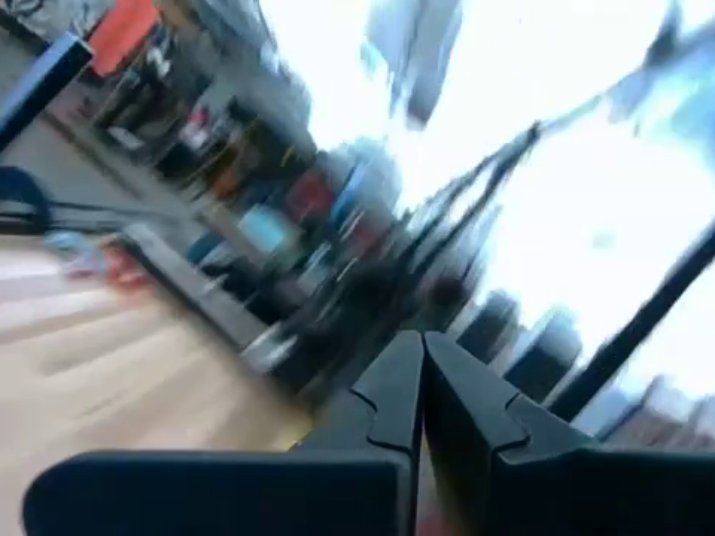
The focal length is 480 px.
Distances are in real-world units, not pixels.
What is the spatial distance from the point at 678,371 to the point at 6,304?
2.985 m

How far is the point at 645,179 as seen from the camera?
285.0 centimetres

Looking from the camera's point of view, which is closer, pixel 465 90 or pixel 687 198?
pixel 687 198

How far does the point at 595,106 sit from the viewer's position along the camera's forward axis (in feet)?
9.289

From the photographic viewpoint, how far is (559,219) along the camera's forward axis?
3.027 meters

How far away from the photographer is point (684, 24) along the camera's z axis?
2428mm

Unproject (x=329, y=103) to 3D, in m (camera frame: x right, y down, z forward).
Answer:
(-0.252, -1.534, 4.526)

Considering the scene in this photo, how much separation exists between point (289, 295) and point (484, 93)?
7.544 ft

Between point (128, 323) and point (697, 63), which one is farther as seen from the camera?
point (697, 63)

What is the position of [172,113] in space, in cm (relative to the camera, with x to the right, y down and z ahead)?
(-188.7, -157.4, 501.7)

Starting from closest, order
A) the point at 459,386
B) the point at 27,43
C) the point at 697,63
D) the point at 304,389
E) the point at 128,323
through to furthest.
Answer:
the point at 459,386, the point at 128,323, the point at 304,389, the point at 697,63, the point at 27,43

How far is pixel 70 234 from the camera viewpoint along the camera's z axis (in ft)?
2.162

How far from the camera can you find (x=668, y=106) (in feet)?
8.450

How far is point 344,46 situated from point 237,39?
1.178 m

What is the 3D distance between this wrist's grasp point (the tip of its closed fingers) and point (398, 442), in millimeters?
51

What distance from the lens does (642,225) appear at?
114.16 inches

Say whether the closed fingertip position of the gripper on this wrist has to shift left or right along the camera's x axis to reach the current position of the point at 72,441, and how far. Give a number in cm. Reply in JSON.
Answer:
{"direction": "left", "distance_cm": 23.6}

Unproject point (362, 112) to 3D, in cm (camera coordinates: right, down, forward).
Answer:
(5.2, -143.0, 445.0)

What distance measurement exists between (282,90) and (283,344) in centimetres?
446.4

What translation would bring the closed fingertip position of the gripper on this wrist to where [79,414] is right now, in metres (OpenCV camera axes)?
(-0.247, 0.103, 0.302)

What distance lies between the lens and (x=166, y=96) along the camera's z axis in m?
4.984

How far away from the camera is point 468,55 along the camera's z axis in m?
3.297

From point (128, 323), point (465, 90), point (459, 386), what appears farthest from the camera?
point (465, 90)

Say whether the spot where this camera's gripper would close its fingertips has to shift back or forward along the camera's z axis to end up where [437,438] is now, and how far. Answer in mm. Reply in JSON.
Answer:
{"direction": "back", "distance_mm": 25}

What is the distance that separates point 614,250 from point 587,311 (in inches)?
16.84

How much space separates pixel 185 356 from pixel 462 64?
128.00 inches

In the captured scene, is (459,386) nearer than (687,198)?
Yes
